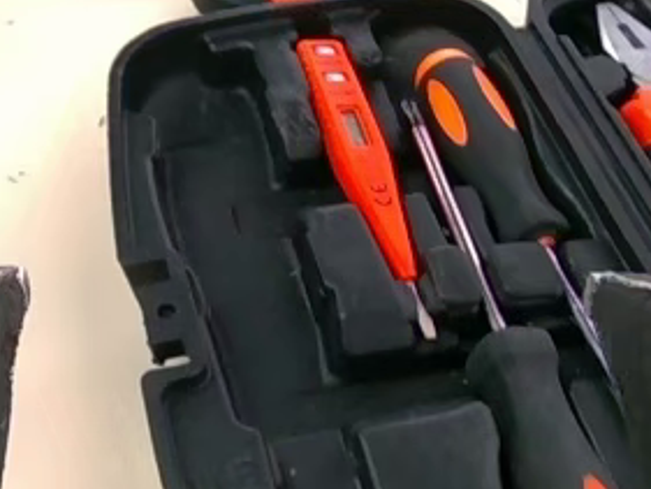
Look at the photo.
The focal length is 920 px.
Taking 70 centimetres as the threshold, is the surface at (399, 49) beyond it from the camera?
no
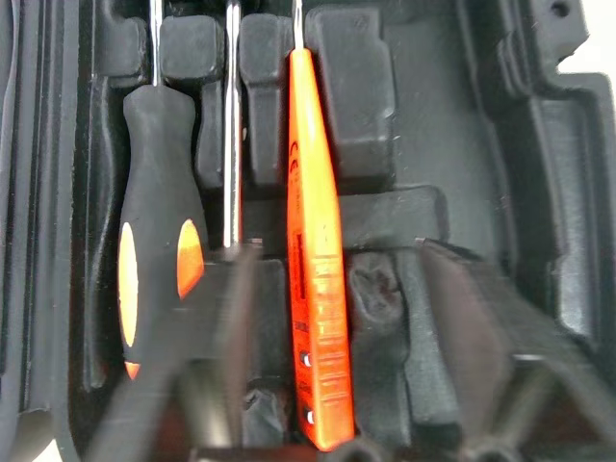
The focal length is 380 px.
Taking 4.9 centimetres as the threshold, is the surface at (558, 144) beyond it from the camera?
yes
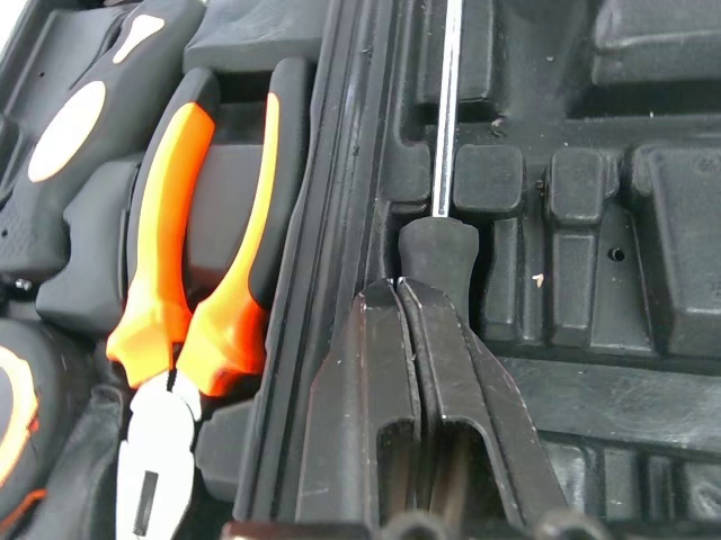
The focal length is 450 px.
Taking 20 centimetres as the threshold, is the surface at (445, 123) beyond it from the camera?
no
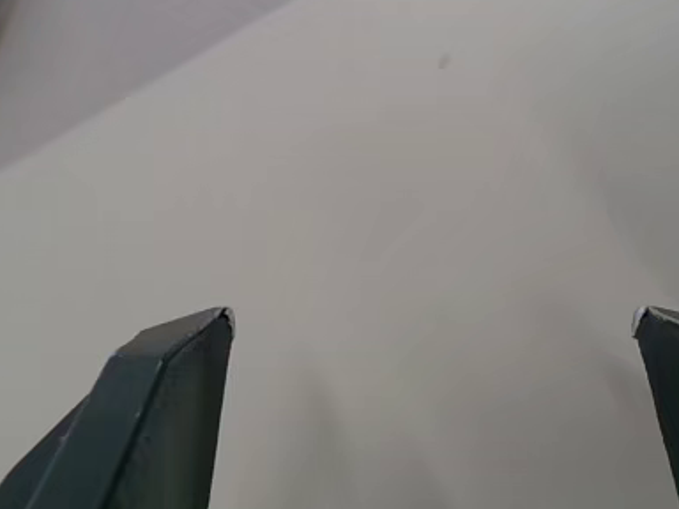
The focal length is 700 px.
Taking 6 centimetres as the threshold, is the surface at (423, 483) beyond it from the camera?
yes
